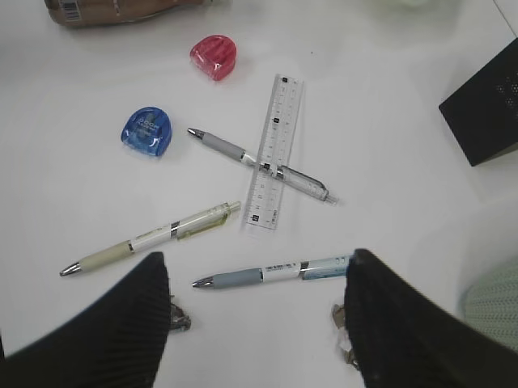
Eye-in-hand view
Lateral shift needed to align the end effector with the blue pen located at 274,272?
17 millimetres right

Measure how far the blue pen located at 274,272 sits above or below the gripper's centerline in the wrist view.
130 millimetres down

In this wrist-cam shot, is the ruler located at 273,149 right of the fingers? Yes or no?
yes

In this picture, how far from the camera is the blue pen located at 274,272?
~324 millimetres

